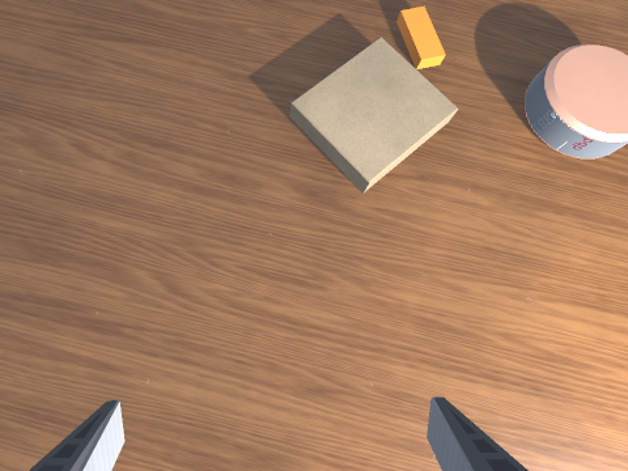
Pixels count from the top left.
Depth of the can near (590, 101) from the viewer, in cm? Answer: 33.4 cm
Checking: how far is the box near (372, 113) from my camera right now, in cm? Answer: 32.8 cm
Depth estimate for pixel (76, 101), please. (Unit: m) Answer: 0.325 m
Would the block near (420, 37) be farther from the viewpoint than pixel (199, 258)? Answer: yes
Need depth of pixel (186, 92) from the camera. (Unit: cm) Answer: 33.8 cm
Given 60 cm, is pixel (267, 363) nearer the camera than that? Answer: yes
